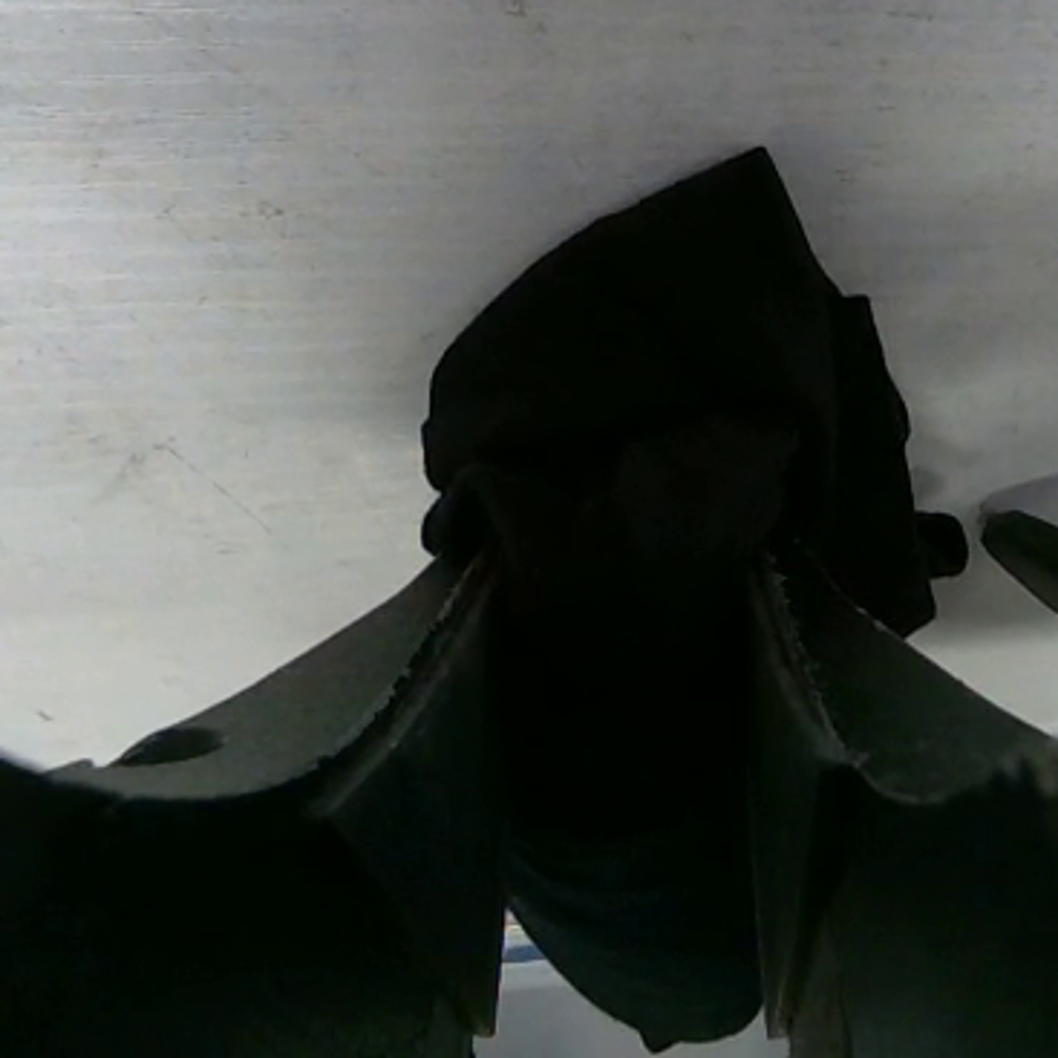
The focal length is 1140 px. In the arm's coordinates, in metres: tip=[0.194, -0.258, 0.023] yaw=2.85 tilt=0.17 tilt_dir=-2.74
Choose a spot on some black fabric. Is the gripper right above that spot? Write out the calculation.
Black fabric: at (670, 405)
Going straight down, the gripper lands at: (642, 521)
Error right in the image ≈ 0.004 m
Error up in the image ≈ 0.022 m
Image right, in the arm's axes = (cos(yaw), sin(yaw)) = (cos(2.85), sin(2.85)) = (-0.958, 0.287)
Image up, in the arm's axes = (-sin(yaw), cos(yaw)) = (-0.287, -0.958)
Move = error right * image right + error up * image up = 0.004 * (-0.958, 0.287) + 0.022 * (-0.287, -0.958) = (-0.010, -0.020) m
Target = tip + move = (0.194, -0.258) + (-0.010, -0.020) = (0.184, -0.278) m
Length of the move = sqrt((-0.010)^2 + (-0.020)^2) = 0.022 m
Lined up (within 0.02 m)? 0.022 >= 0.02, so no
